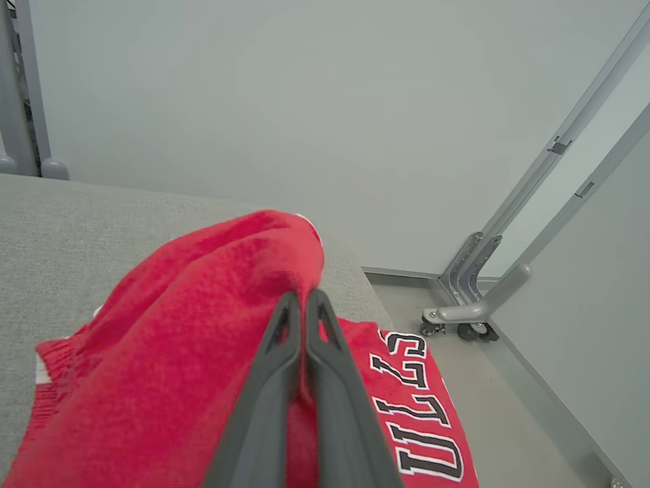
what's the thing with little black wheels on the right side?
It's the grey caster foot of a rolling partition or whiteboard frame.
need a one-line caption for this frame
A robot gripper pinches a piece of red lettered clothing on a grey surface, with pale panels behind.
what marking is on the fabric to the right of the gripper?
white block letters with black outlines
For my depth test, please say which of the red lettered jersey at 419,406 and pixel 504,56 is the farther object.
pixel 504,56
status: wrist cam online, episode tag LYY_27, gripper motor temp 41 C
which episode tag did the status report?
LYY_27
